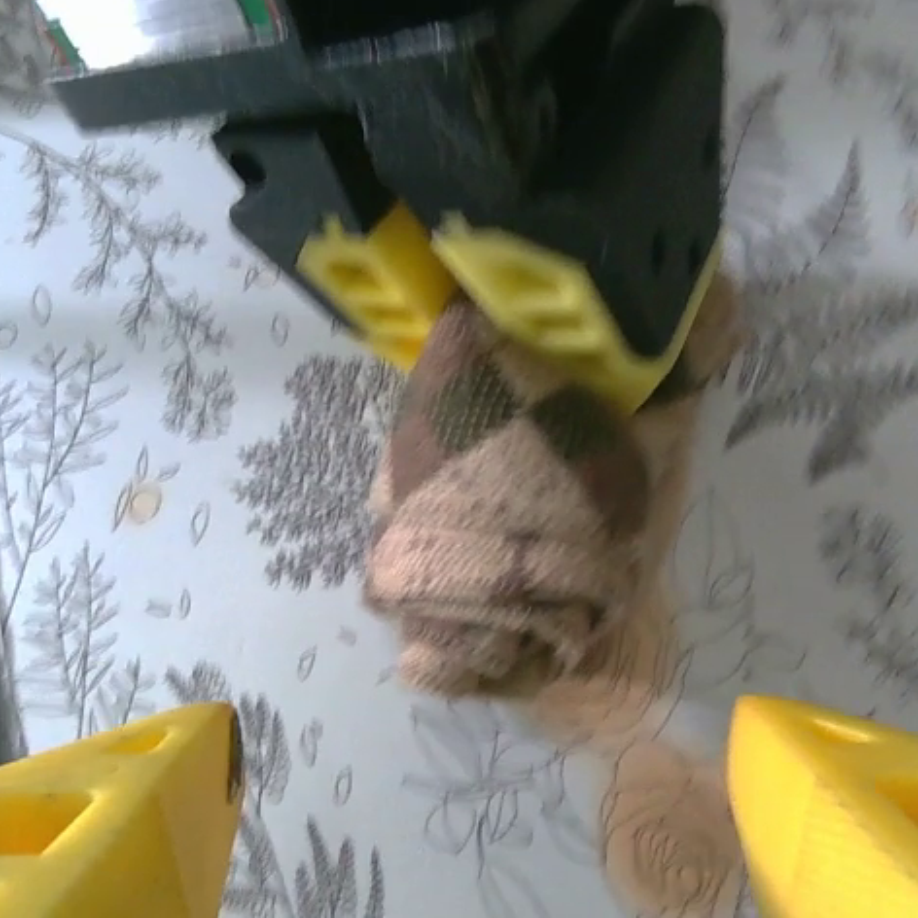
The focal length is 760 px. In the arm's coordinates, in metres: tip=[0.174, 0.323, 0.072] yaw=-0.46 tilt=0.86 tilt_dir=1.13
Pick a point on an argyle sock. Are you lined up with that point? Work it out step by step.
Argyle sock: at (512, 491)
Where the gripper would land if lowered straight down: (490, 759)
Error right in the picture ≈ 0.005 m
Error up in the picture ≈ 0.035 m
Picture right, in the arm's axes = (cos(yaw), sin(yaw)) = (cos(-0.46), sin(-0.46)) = (0.896, -0.444)
Picture up, in the arm's axes = (-sin(yaw), cos(yaw)) = (0.444, 0.896)
Move = error right · picture right + error up · picture up = 0.005 · (0.896, -0.444) + 0.035 · (0.444, 0.896) = (0.020, 0.029) m
Goal = tip + move = (0.174, 0.323) + (0.020, 0.029) = (0.194, 0.352) m
Distance to move = √(0.020² + 0.029²) = 0.035 m
Lined up (within 0.02 m)? 0.035 ≥ 0.02, so no
